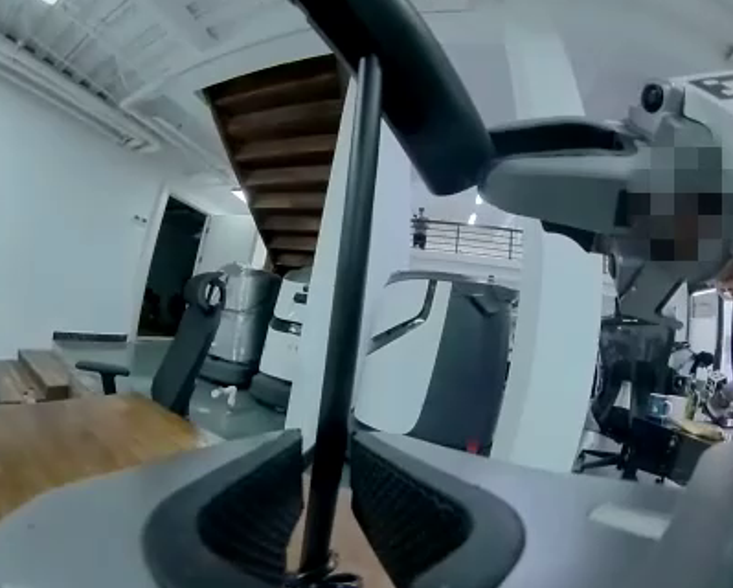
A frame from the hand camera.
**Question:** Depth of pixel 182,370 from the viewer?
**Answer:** It's about 31.8 inches away.

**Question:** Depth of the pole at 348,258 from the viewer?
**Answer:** It's about 4.0 inches away.

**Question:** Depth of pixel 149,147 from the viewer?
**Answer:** It's about 92.6 inches away.

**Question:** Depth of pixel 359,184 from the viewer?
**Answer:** It's about 4.0 inches away.

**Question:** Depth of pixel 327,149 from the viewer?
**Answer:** It's about 83.5 inches away.

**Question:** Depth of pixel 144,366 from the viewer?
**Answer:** It's about 83.0 inches away.

